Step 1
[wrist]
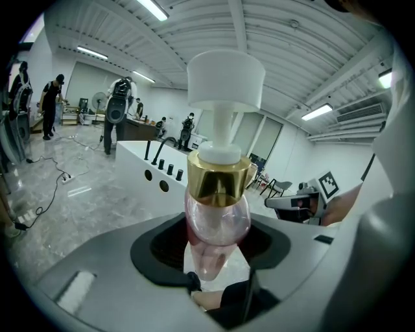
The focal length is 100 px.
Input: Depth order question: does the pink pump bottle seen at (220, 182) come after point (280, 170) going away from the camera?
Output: no
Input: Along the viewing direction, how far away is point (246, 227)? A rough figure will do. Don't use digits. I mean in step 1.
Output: eight centimetres
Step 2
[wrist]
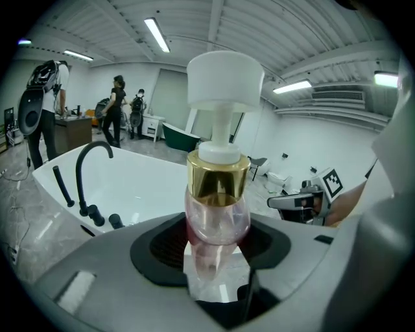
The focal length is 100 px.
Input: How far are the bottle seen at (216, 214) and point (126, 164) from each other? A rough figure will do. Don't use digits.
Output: one hundred eight centimetres
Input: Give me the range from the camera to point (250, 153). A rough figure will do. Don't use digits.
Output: three hundred ninety-two centimetres
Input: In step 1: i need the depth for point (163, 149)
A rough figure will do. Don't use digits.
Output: one hundred thirty-six centimetres
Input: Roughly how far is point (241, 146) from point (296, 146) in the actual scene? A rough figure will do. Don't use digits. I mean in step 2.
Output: two hundred one centimetres
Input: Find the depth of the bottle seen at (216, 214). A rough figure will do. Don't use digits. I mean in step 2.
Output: seven centimetres
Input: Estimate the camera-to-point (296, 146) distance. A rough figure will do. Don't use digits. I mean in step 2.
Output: two hundred fifty centimetres
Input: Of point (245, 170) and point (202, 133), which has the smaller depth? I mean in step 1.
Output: point (245, 170)
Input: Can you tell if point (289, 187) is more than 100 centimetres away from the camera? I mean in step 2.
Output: yes
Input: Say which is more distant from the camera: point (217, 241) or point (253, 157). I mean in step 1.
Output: point (253, 157)
